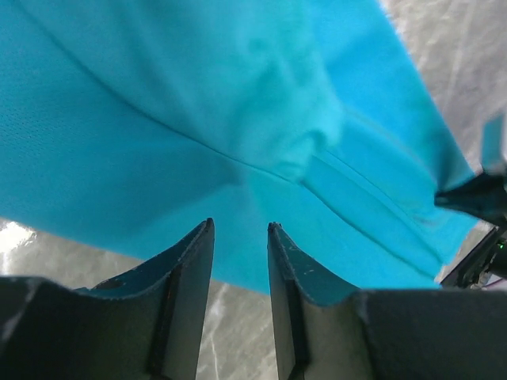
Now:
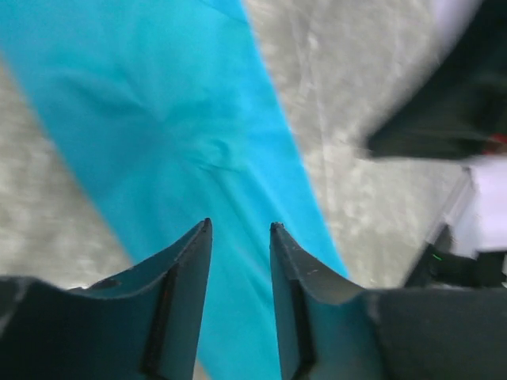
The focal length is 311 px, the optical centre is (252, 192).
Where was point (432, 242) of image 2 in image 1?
[497, 228]
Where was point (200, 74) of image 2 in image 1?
out of view
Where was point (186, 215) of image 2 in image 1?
[284, 144]
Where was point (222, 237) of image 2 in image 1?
[314, 180]
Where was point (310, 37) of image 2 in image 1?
out of view
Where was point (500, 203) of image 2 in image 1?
out of view
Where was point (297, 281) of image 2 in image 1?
on the gripper
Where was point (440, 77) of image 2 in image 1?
moved
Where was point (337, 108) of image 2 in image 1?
[481, 39]
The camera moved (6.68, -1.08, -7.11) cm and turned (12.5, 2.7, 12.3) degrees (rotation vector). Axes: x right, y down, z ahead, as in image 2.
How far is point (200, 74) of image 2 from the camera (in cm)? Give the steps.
Match in image 1: out of view, so can't triangulate
Estimated depth ≈ 27.5 cm
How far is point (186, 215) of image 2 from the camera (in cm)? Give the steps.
Match in image 1: (284, 144)
Lens distortion: small
With the camera's turn undone = (284, 144) rotated by (-12.5, -2.7, -12.3) degrees = (265, 208)
Shift in x = 265 − 186 = 79 px
Pixels from centre = 265 − 252 = 13 px
Depth = (focal length × move right − pixels from centre × move ahead) ÷ shift = (311 × 6.68 − 13 × (-7.11)) ÷ 79 = (2077.48 − (-92.43)) ÷ 79 = 2169.91 ÷ 79 = 27.5 cm
